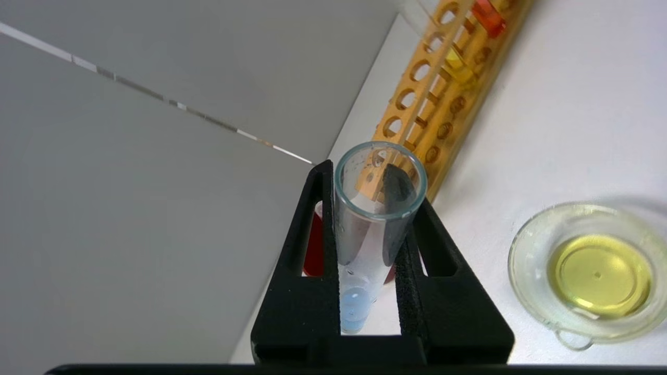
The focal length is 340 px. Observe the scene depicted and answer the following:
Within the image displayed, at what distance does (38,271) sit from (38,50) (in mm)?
255

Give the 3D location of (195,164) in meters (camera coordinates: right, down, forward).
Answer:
(-0.180, -0.028, 0.447)

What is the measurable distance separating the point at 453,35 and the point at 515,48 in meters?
0.092

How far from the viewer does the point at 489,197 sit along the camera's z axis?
1.046 feet

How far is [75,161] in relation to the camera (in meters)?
0.384

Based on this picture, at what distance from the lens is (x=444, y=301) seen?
0.073 metres

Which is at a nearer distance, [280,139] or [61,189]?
[61,189]

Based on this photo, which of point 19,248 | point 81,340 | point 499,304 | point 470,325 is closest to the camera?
point 470,325

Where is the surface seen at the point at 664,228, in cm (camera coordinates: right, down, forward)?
(22.2, 2.9, 22.2)

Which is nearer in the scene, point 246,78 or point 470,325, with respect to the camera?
point 470,325

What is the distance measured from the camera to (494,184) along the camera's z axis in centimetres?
31.8

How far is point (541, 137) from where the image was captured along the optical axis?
0.982 feet

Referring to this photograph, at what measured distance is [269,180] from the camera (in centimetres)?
50.7

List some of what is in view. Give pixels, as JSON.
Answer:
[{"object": "test tube", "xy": [372, 219]}]

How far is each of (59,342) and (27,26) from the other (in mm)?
385

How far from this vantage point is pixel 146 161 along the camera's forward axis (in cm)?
41.9

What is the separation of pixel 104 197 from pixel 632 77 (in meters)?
0.545

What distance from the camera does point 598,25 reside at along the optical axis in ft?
0.958
